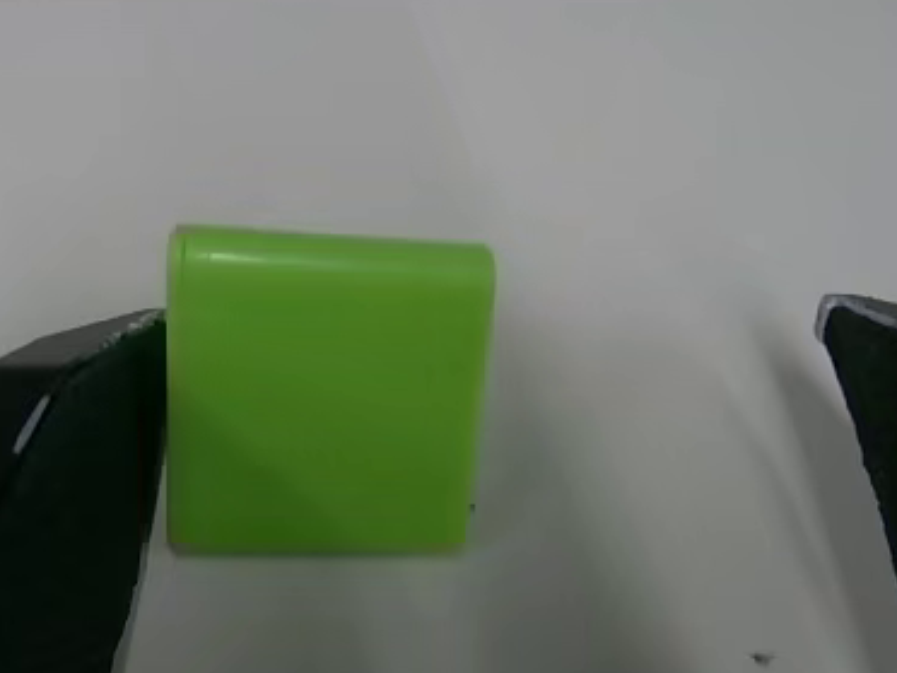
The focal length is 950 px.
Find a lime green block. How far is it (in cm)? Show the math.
Pixel: (329, 389)
Endpoints: (168, 389), (480, 407)
Size in pixels = √((480 − 168)² + (407 − 389)²) = 313 px
Actual size ≈ 3.0 cm
Distance from the camera = focal length × actual size / size in pixels = 950 × 3.0 / 313 = 9.1 cm
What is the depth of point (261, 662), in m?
0.090
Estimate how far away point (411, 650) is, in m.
0.093
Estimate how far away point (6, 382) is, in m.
0.070
